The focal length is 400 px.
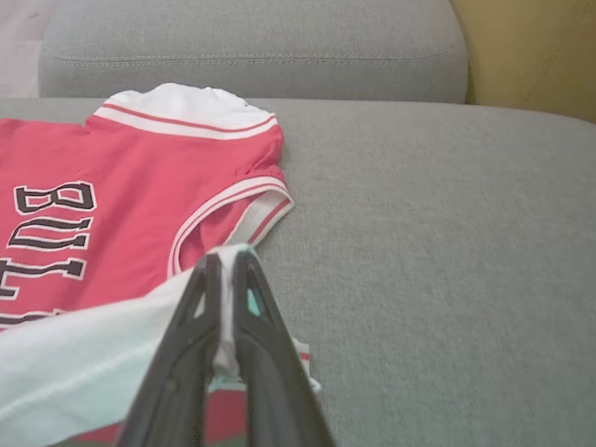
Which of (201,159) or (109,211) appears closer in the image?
(109,211)

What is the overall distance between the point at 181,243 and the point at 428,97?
0.390 m

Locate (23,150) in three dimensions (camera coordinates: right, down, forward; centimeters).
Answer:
(-21.3, -5.8, 27.8)

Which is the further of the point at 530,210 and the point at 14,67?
the point at 14,67

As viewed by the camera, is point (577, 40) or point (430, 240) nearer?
point (430, 240)

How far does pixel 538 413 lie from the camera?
0.221m

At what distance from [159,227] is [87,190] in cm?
6.3

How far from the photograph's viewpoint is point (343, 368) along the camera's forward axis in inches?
8.57

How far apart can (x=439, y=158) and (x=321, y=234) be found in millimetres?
125

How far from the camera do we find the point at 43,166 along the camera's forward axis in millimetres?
270

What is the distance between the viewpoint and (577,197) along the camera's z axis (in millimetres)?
323

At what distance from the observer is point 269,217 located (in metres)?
0.266

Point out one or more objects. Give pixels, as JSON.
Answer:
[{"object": "white sleeve", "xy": [45, 387]}]

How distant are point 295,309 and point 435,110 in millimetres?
249

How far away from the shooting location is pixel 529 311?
256 mm

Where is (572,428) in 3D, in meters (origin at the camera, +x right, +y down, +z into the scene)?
(0.137, 0.103, 0.220)

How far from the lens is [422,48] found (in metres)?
0.494

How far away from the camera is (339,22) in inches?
19.01
